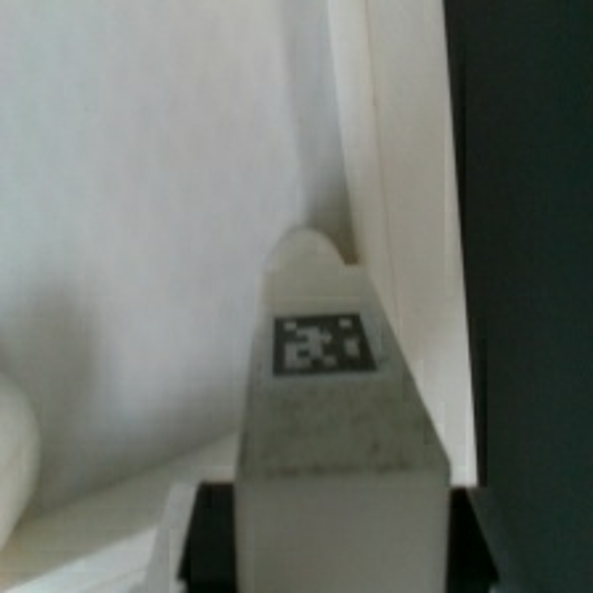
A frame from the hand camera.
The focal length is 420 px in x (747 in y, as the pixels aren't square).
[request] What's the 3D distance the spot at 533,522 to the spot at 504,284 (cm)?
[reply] 5.9 cm
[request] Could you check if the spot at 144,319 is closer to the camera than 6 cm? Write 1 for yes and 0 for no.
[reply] 0
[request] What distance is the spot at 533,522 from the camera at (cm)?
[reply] 17.0 cm
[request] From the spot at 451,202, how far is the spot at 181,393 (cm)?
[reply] 9.8 cm
